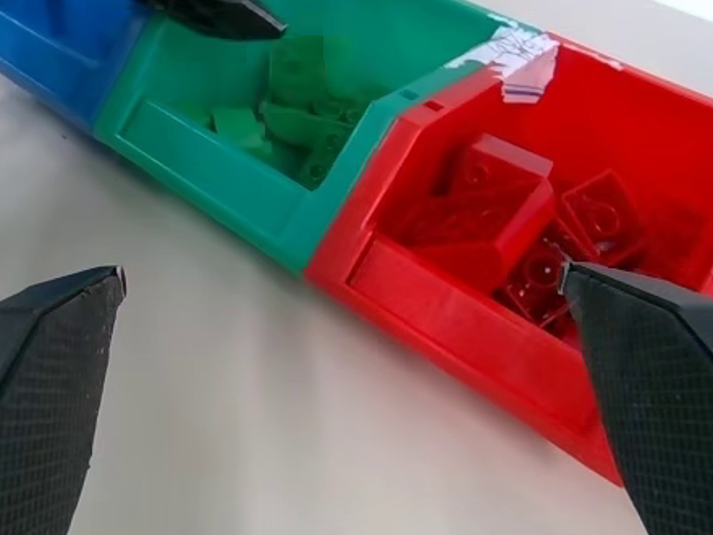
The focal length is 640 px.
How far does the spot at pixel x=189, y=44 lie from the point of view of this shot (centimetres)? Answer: 27.4 cm
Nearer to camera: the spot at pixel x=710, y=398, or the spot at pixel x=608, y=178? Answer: the spot at pixel x=710, y=398
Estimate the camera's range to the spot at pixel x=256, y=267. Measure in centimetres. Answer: 26.3 cm
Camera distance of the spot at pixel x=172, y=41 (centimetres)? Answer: 26.5 cm
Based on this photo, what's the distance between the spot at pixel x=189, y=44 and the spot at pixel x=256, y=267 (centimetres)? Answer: 10.4 cm
